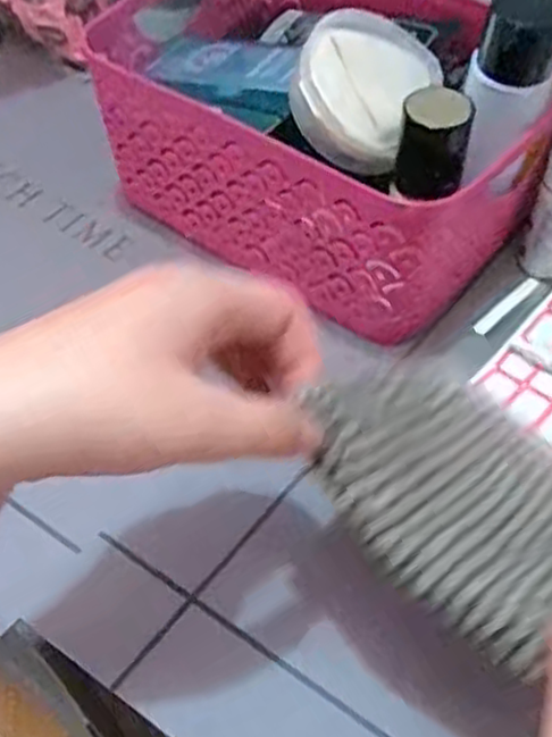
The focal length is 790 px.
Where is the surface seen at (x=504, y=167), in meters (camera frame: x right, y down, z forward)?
(0.111, -0.094, 0.409)

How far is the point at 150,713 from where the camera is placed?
0.322 m

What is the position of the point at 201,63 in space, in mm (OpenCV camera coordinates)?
(-43, -169, 493)

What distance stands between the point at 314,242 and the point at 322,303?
3.6 centimetres

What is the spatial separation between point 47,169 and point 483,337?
1.011ft

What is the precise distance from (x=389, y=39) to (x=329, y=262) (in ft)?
0.359

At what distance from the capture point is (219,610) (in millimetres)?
353

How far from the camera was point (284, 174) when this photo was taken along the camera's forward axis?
1.373ft

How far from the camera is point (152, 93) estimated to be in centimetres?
44.3

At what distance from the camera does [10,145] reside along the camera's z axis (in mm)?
571

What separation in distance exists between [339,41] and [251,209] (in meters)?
0.090

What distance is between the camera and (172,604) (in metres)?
0.351

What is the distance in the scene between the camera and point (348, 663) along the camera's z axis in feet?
1.108

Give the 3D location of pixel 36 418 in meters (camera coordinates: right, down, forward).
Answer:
(-0.070, 0.015, 0.231)

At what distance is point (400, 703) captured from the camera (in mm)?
325

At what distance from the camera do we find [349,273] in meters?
0.431

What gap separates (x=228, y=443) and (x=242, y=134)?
22.1 centimetres

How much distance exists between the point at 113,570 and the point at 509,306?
273mm
